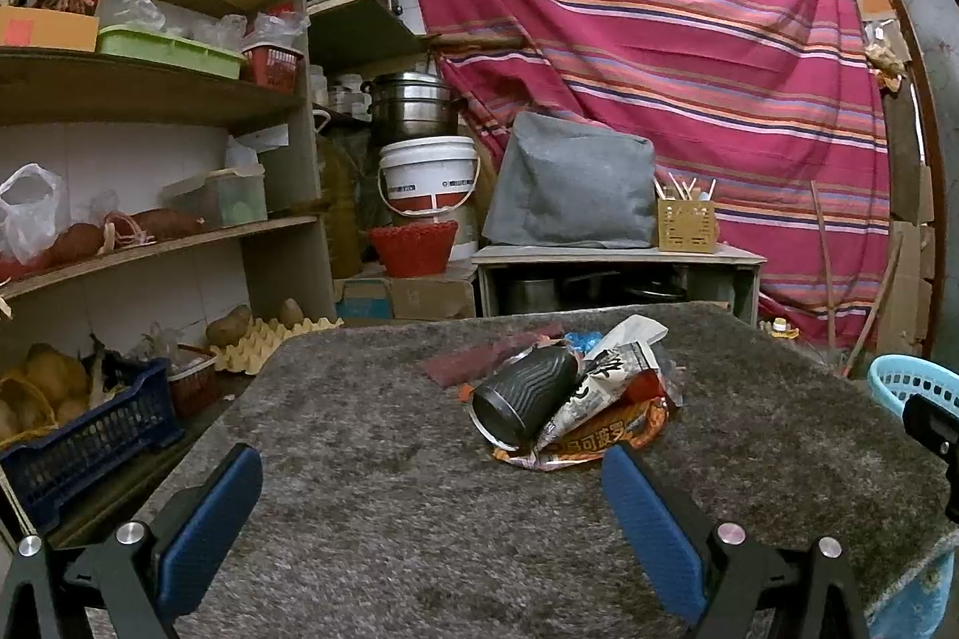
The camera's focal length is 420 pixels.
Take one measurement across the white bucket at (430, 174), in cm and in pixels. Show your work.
Actual span ≈ 26.6 cm
Edges: (381, 196), (469, 198)
Apparent span = sqrt((469 - 381)^2 + (198 - 196)^2) = 88 px
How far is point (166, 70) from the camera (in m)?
0.463
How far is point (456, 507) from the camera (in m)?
0.268
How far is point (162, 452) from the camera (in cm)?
51.0
